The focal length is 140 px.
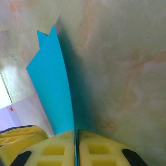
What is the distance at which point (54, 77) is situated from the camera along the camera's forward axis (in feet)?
0.338

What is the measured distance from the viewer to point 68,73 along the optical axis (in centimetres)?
9.0

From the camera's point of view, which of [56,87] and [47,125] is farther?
[47,125]

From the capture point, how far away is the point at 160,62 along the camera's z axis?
0.044 meters

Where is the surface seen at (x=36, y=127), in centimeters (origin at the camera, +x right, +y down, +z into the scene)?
(-5.3, 5.1, 15.2)

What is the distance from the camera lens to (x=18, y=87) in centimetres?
26.1

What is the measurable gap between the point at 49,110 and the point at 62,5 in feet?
0.345

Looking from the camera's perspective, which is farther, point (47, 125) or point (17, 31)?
point (47, 125)

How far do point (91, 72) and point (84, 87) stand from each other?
0.046 ft

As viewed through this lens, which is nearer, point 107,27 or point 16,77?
point 107,27

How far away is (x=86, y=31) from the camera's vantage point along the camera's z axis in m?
0.063

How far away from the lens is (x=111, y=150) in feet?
0.215

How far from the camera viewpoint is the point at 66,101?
0.103m

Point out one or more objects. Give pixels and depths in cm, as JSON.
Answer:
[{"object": "sheet", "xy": [53, 79], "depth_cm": 10.7}]

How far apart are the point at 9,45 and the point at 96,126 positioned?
17.8 centimetres

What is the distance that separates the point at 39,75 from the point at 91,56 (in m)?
0.075

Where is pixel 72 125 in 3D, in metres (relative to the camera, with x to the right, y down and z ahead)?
(-0.008, 0.034, 0.108)

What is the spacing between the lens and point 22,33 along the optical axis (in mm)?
130
